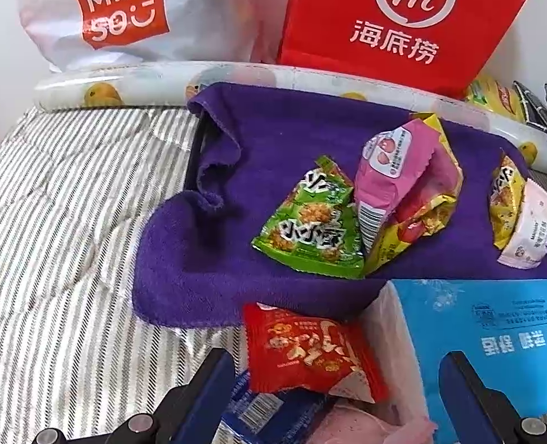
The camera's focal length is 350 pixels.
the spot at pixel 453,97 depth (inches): 14.2
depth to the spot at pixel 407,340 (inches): 5.5
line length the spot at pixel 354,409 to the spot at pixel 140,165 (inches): 9.4
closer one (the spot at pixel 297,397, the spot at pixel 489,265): spot at pixel 297,397
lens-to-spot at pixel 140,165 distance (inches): 10.6
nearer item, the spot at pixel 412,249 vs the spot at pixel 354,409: spot at pixel 354,409
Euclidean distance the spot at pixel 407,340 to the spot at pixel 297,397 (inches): 2.4
